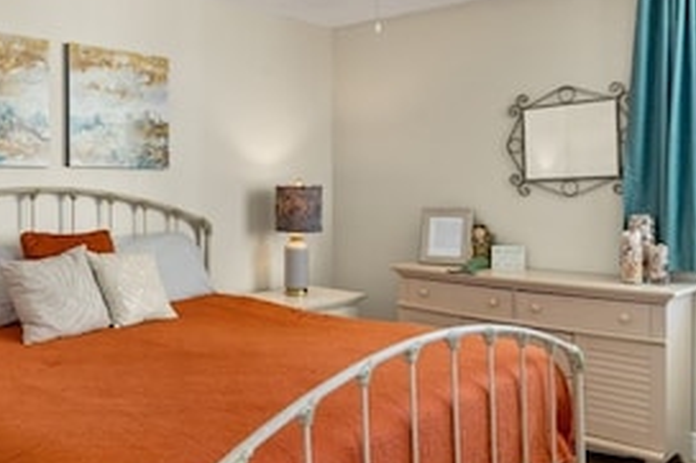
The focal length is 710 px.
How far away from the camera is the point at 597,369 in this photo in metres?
3.70

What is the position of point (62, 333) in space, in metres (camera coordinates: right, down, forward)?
(-1.16, 0.41, 2.78)

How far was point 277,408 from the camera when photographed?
1992 mm

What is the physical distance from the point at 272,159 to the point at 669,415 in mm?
2639

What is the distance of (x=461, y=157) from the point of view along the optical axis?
458cm

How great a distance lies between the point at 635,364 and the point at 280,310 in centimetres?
170

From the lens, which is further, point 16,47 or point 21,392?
point 16,47

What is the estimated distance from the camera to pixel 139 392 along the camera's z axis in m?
2.11

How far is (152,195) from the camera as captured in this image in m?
3.93

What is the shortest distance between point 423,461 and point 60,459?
98 cm

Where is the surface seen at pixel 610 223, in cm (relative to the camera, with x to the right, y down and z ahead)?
(139, -6, 406)

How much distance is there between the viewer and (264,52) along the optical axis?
4600 millimetres

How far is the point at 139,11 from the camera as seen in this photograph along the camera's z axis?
379 cm

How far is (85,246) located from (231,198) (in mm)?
1341

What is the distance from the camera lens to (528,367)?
8.51 ft

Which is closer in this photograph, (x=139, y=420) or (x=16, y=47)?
(x=139, y=420)

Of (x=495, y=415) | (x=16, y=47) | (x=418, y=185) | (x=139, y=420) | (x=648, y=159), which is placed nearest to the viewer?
(x=139, y=420)

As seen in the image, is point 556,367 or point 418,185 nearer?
point 556,367

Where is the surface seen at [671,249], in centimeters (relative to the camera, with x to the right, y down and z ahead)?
(157, 7, 373)

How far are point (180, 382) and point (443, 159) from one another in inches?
112

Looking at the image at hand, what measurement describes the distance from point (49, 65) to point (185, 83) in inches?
34.8

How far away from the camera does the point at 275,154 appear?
15.5 feet

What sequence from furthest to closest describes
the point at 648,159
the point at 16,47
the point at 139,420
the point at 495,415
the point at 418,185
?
the point at 418,185, the point at 648,159, the point at 16,47, the point at 495,415, the point at 139,420
